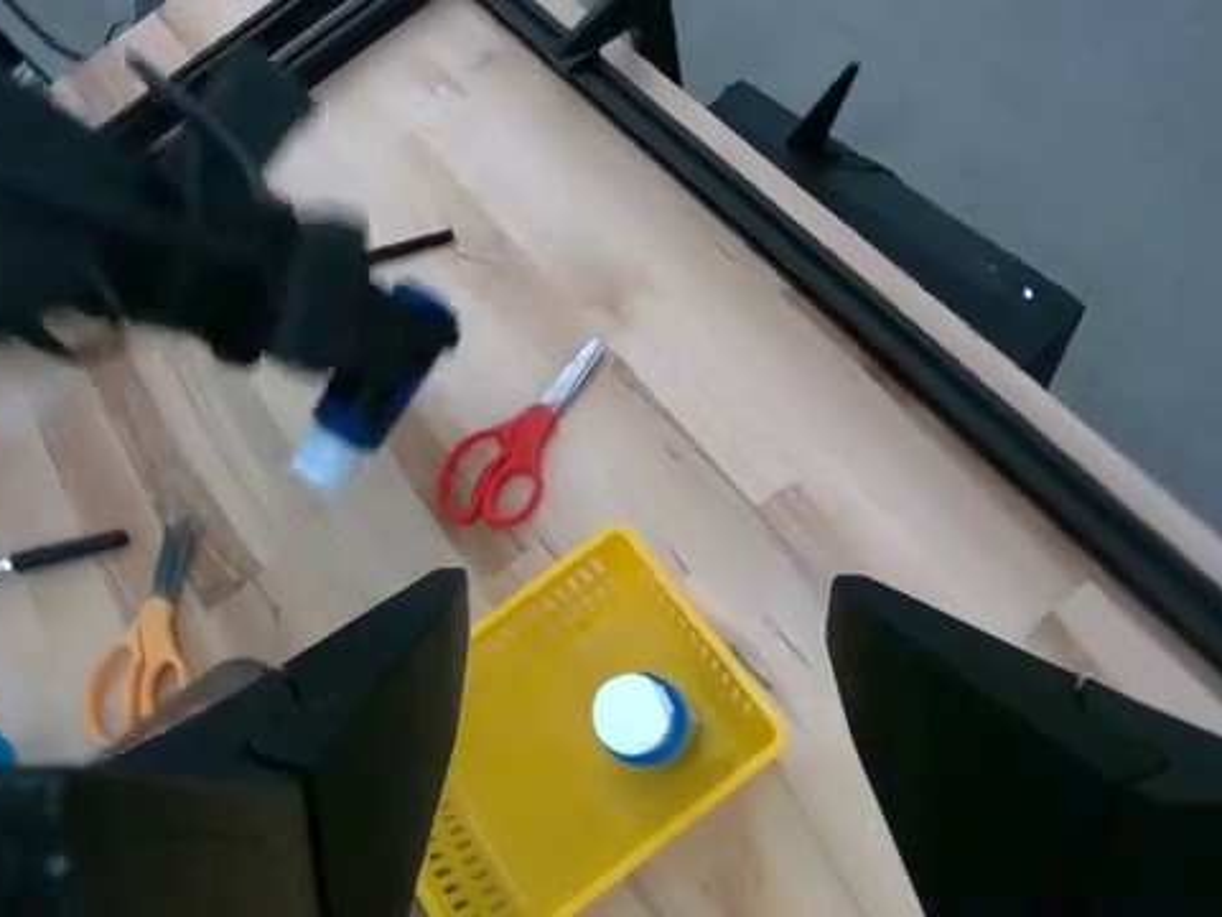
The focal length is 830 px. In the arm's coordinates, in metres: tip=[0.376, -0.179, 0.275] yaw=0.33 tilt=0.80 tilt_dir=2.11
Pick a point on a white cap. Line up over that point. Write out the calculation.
White cap: at (324, 459)
Spot straight below the gripper: (732, 760)
Gap right in the image ≈ -0.162 m
Gap up in the image ≈ 0.119 m
Image right, in the arm's axes = (cos(yaw), sin(yaw)) = (cos(0.33), sin(0.33)) = (0.946, 0.324)
Image up, in the arm's axes = (-sin(yaw), cos(yaw)) = (-0.324, 0.946)
Move = gap right × image right + gap up × image up = -0.162 × (0.946, 0.324) + 0.119 × (-0.324, 0.946) = (-0.192, 0.060) m
Target = tip + move = (0.376, -0.179) + (-0.192, 0.060) = (0.184, -0.119) m
Distance to move = √((-0.192)² + 0.060²) = 0.201 m
Already lined up (within 0.02 m)? 0.201 ≥ 0.02, so no
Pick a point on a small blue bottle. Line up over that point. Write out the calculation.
Small blue bottle: at (362, 411)
Spot straight below the gripper: (732, 760)
Gap right in the image ≈ -0.143 m
Gap up in the image ≈ 0.137 m
Image right, in the arm's axes = (cos(yaw), sin(yaw)) = (cos(0.33), sin(0.33)) = (0.946, 0.324)
Image up, in the arm's axes = (-sin(yaw), cos(yaw)) = (-0.324, 0.946)
Move = gap right × image right + gap up × image up = -0.143 × (0.946, 0.324) + 0.137 × (-0.324, 0.946) = (-0.180, 0.083) m
Target = tip + move = (0.376, -0.179) + (-0.180, 0.083) = (0.196, -0.096) m
Distance to move = √((-0.180)² + 0.083²) = 0.198 m
Already lined up (within 0.02 m)? 0.198 ≥ 0.02, so no
